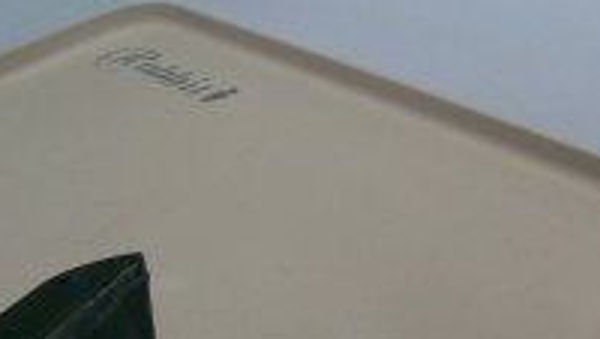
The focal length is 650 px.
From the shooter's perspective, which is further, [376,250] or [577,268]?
[376,250]

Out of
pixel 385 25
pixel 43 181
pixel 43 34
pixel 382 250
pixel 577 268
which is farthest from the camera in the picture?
pixel 43 34

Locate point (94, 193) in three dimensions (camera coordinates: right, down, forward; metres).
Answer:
(-0.088, 0.012, 0.306)

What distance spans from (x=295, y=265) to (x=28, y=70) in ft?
0.788

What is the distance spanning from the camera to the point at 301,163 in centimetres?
30.1

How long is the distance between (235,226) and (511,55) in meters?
0.193

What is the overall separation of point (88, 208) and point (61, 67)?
14.4cm

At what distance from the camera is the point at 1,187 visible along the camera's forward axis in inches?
12.63

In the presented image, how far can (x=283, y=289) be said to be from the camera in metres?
0.240

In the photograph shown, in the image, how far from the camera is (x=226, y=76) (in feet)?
1.243

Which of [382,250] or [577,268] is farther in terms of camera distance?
[382,250]

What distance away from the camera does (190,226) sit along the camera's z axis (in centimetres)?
27.8

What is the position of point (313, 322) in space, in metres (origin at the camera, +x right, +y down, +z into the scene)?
(0.005, 0.053, 0.225)

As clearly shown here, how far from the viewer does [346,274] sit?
9.49 inches

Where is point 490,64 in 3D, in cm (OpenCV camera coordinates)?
(10.6, -5.9, 35.8)

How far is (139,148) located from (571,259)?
0.679 ft

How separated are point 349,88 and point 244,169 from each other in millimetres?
78

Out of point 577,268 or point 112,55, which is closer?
point 577,268

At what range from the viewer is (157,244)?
0.272 meters

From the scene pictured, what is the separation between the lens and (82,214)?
0.295 meters

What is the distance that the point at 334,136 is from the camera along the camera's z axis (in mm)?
315

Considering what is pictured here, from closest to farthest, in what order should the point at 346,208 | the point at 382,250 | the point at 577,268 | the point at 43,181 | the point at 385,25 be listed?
the point at 577,268 < the point at 382,250 < the point at 346,208 < the point at 43,181 < the point at 385,25

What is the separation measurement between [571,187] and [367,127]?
0.102m
